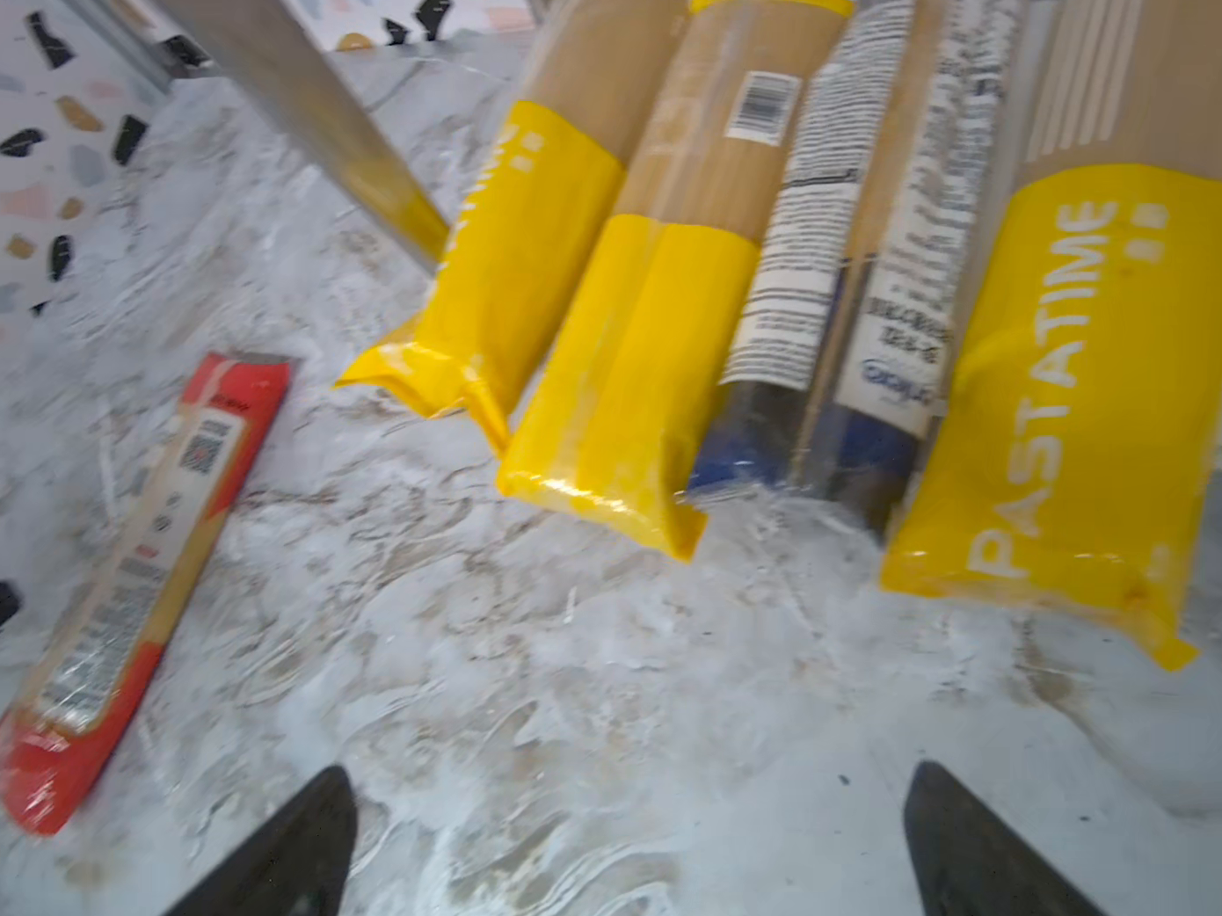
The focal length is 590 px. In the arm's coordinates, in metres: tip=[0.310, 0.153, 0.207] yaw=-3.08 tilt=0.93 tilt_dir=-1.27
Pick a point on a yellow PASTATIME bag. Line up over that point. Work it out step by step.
Yellow PASTATIME bag: at (1058, 505)
Spot straight below the gripper: (760, 759)
Error right in the image ≈ 0.102 m
Error up in the image ≈ 0.064 m
Image right, in the arm's axes = (cos(yaw), sin(yaw)) = (cos(-3.08), sin(-3.08)) = (-0.998, -0.062)
Image up, in the arm's axes = (-sin(yaw), cos(yaw)) = (0.062, -0.998)
Move = error right × image right + error up × image up = 0.102 × (-0.998, -0.062) + 0.064 × (0.062, -0.998) = (-0.098, -0.070) m
Target = tip + move = (0.310, 0.153) + (-0.098, -0.070) = (0.212, 0.083) m
Length of the move = √((-0.098)² + (-0.070)²) = 0.120 m
Lined up before the move (within 0.02 m)? 0.120 ≥ 0.02, so no
